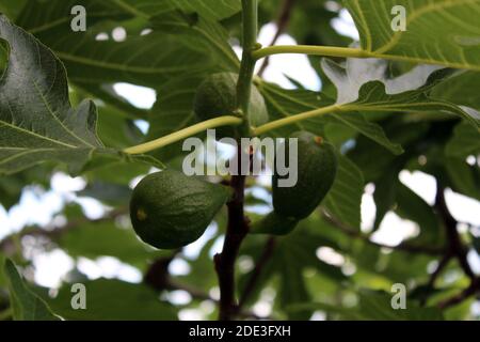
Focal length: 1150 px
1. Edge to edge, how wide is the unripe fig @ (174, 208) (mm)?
34 millimetres
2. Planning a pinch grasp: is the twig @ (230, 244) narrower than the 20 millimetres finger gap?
Yes
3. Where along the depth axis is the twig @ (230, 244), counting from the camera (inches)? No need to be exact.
I'd say 22 inches.
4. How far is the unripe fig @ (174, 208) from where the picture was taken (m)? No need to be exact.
It's roughly 0.51 metres from the lens.
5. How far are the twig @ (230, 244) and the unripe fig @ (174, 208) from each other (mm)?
50 millimetres
